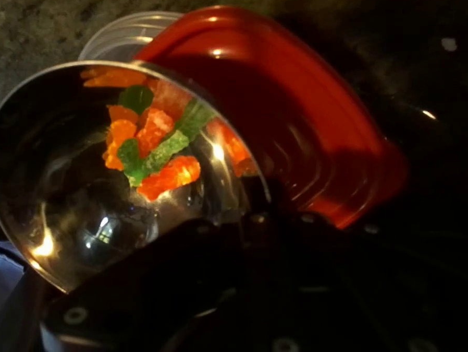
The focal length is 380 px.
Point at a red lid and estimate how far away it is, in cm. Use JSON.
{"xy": [293, 109], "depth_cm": 19.1}
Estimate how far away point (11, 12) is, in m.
0.306
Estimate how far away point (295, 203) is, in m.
0.220
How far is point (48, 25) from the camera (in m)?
0.306
